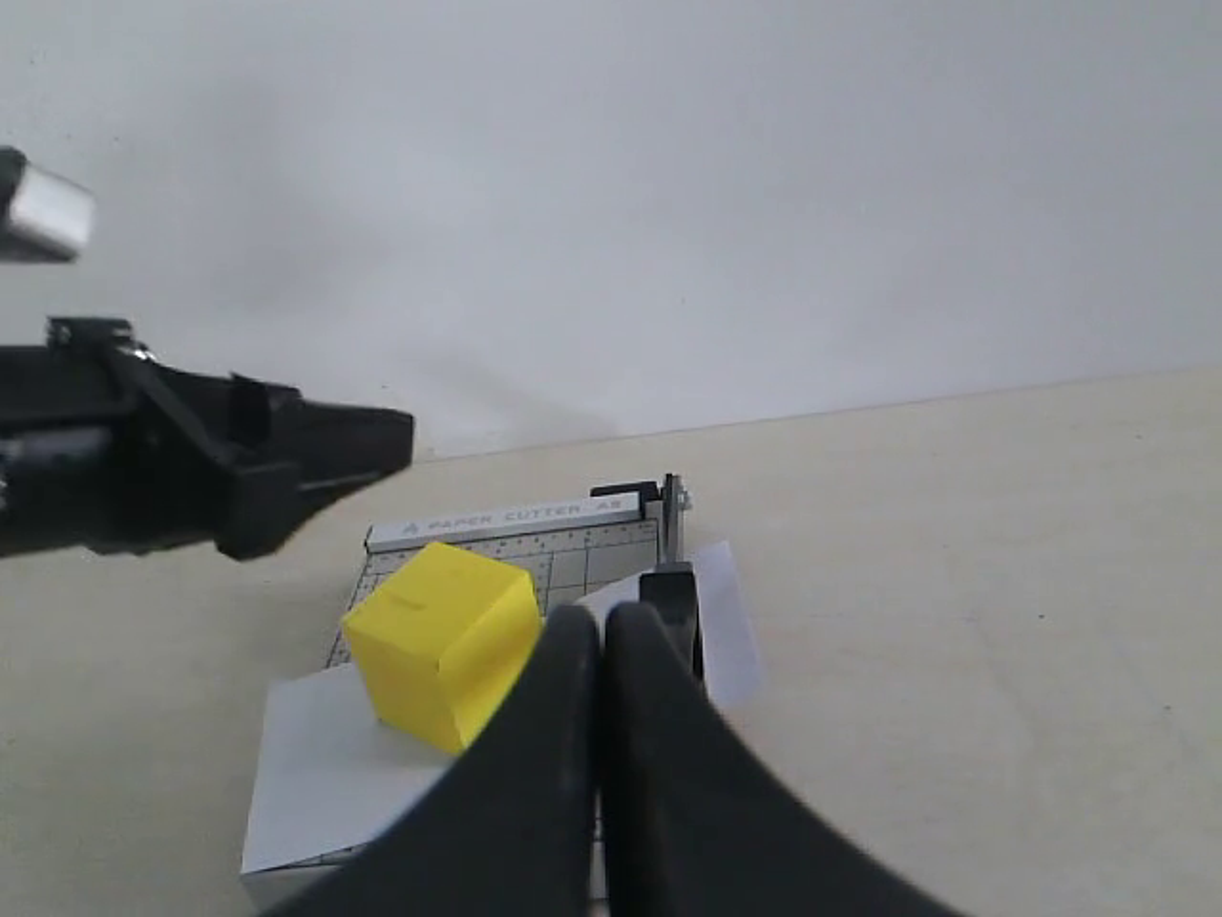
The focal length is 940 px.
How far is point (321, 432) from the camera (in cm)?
30.3
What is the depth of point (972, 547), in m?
0.528
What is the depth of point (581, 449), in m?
0.689
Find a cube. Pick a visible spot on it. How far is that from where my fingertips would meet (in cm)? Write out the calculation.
Where the fingertips would meet: pixel (602, 674), depth ~ 12.1 cm
Cube: pixel (443, 635), depth ~ 39.7 cm
Forward = object depth - fingertip depth = 39.7 - 12.1 = 27.6 cm
Right of the fingertips ~ -6.6 cm
Down from the fingertips ~ 6.2 cm
Total distance = sqrt(forward**2 + right**2 + down**2) = sqrt(27.6**2 + (-6.6)**2 + 6.2**2) = 29.0 cm
